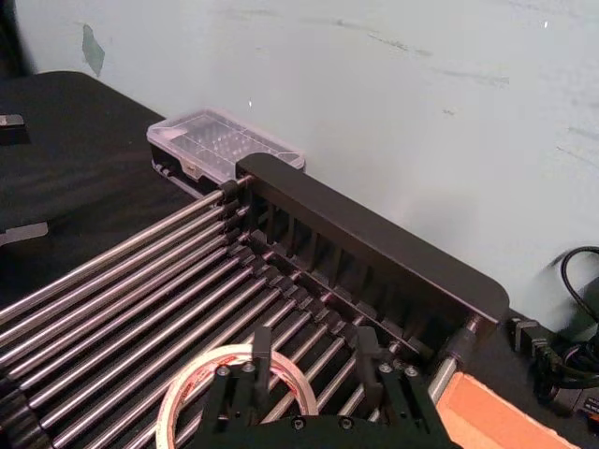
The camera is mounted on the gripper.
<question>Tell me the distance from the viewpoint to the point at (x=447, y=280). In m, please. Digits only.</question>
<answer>0.222</answer>
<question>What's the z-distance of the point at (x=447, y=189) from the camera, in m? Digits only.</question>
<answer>0.303</answer>
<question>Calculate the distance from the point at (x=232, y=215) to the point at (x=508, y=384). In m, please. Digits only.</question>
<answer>0.248</answer>
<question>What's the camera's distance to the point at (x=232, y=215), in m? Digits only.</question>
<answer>0.309</answer>
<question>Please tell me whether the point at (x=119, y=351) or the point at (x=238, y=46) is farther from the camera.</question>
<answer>point at (x=238, y=46)</answer>
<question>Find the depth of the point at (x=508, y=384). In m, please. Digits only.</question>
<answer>0.268</answer>
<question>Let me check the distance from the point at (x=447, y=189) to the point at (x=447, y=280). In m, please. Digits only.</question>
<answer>0.108</answer>
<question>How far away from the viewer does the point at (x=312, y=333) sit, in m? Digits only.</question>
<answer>0.278</answer>
